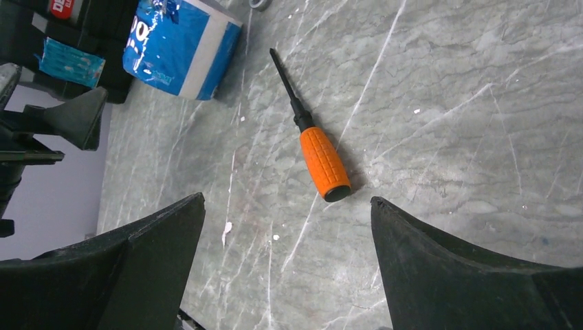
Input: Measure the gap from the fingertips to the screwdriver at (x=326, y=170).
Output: 3.3 inches
